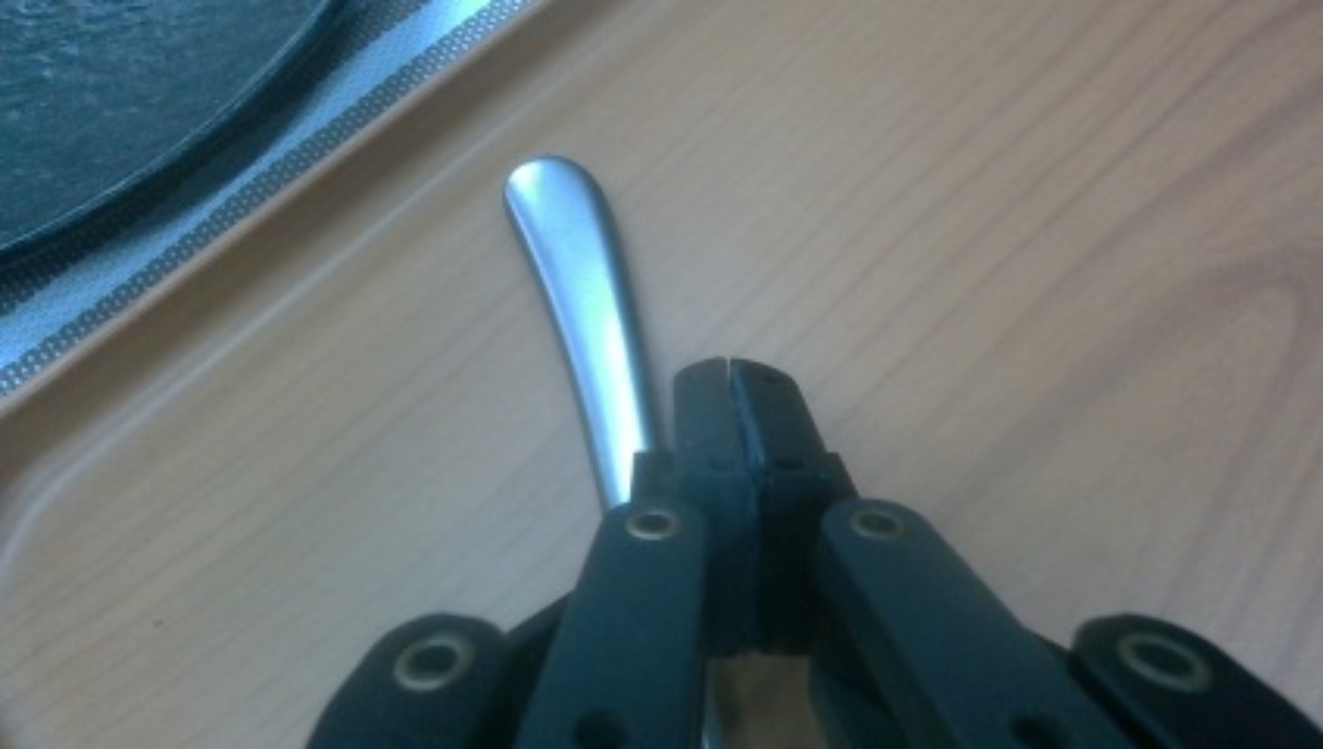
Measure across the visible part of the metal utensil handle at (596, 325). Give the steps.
Actual size ≈ 1.4 cm
Opposite edges: (559, 338), (633, 314)
Size in the image = √((633 - 559)² + (338 - 314)²) = 78 px
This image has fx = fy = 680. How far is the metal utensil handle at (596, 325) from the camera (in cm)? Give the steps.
Distance = focal length · actual size / size in the image = 680 · 1.4 / 78 = 12.2 cm
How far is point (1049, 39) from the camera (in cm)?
14.3
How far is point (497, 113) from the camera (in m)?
0.139
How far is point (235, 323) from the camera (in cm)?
12.5
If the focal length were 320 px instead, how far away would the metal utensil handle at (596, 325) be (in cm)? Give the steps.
Distance = focal length · actual size / size in the image = 320 · 1.4 / 78 = 5.7 cm
